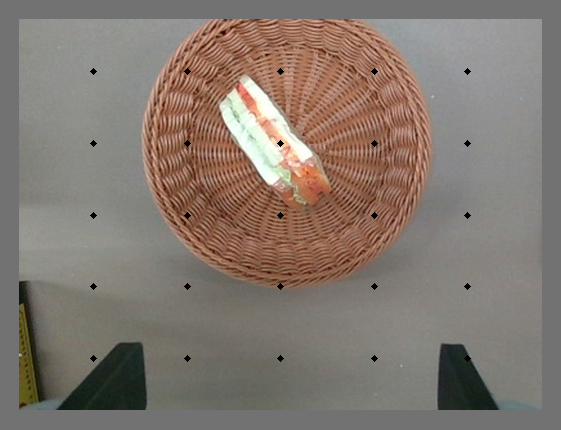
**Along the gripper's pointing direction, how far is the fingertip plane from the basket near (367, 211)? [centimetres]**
approximately 39.5 centimeters

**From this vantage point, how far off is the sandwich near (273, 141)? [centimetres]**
approximately 45.0 centimeters

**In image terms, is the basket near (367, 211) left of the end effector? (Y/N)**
N

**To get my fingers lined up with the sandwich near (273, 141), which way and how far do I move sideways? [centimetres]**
left: 4.0 centimeters

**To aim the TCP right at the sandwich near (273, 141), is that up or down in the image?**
up

